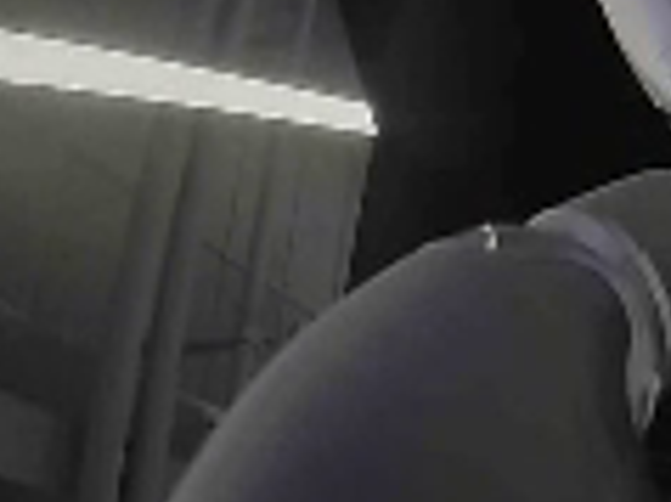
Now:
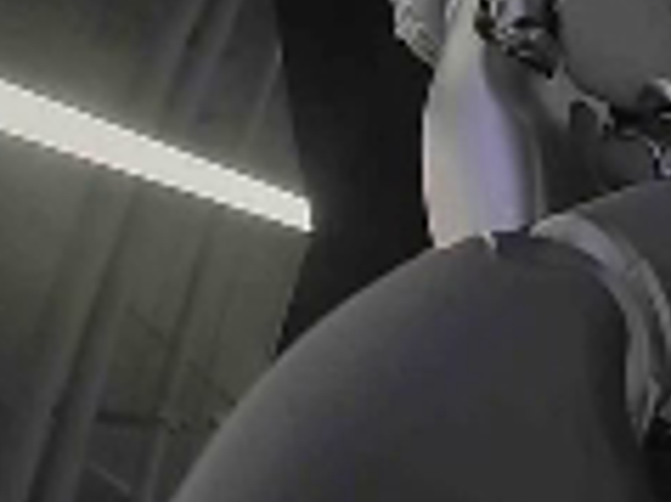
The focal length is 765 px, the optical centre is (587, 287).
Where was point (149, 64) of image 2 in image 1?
out of view
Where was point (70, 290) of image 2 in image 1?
[145, 231]
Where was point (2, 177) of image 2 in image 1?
[66, 137]
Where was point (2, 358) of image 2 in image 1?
[87, 310]
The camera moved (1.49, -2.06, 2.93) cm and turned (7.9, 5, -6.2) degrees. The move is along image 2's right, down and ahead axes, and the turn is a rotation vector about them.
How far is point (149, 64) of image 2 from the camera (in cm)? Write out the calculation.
In image 1: out of view, so can't triangulate
Depth by eye: about 321.3 cm
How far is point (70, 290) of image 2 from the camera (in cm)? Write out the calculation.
In image 1: (145, 231)
Lens distortion: too large to triangulate
Depth by eye: about 254.8 cm
